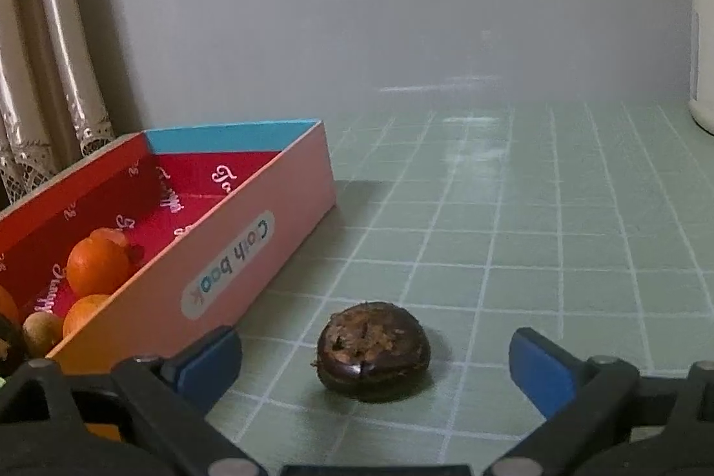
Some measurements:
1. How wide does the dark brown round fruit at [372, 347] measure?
41 millimetres
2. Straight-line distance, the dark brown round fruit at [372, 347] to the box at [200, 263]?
81 millimetres
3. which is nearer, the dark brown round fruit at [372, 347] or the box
the dark brown round fruit
